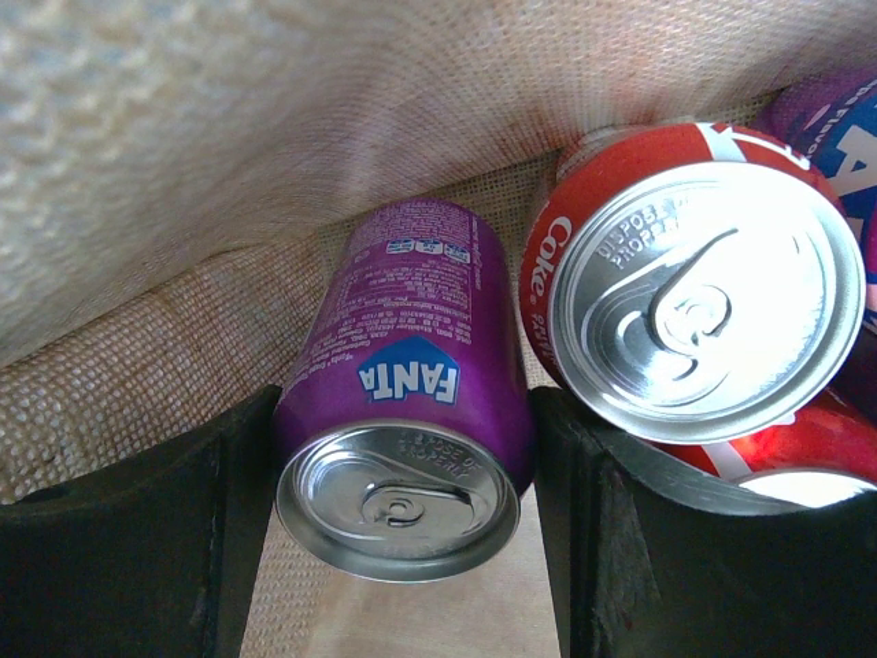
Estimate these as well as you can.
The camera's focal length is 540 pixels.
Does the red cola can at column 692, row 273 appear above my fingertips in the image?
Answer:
Yes.
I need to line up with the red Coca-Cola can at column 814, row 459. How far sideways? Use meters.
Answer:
Roughly 0.086 metres to the right.
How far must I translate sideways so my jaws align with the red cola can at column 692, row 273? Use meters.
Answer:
It comes to 0.053 metres to the right.
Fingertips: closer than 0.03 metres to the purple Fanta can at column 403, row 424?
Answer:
No
